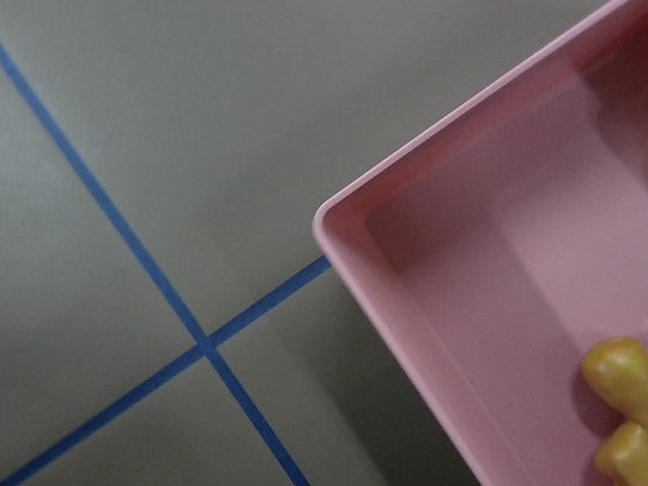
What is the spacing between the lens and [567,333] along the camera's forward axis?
34.4cm

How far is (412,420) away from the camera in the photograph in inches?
14.58

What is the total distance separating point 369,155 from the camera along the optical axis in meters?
0.362

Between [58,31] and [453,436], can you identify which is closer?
[453,436]

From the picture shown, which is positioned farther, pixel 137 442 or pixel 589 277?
pixel 137 442

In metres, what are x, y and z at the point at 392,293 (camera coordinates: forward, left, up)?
(0.325, -0.040, -0.030)

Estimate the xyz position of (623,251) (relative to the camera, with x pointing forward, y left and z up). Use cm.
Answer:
(33.5, -17.8, -0.5)

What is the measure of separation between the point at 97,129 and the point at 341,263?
23.2 cm

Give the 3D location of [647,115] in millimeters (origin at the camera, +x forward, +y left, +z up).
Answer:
(328, -189, 75)

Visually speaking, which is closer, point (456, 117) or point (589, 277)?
point (456, 117)

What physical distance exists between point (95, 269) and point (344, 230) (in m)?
0.203

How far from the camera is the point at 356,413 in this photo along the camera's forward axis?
14.85 inches

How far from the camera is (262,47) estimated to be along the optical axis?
37.0 cm

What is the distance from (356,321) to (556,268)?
12.9 cm

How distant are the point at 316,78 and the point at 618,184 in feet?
0.644

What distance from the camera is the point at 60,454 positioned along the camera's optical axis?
1.377 ft

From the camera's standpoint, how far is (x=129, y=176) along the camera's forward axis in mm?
394

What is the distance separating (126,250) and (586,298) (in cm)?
30.8

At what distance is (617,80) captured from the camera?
1.083 feet

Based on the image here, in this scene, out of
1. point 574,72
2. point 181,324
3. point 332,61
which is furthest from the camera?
point 181,324

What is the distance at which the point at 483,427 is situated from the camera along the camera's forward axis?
31.9 cm

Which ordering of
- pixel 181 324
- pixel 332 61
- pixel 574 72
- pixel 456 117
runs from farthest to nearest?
pixel 181 324 → pixel 332 61 → pixel 574 72 → pixel 456 117

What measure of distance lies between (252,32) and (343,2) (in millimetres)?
63
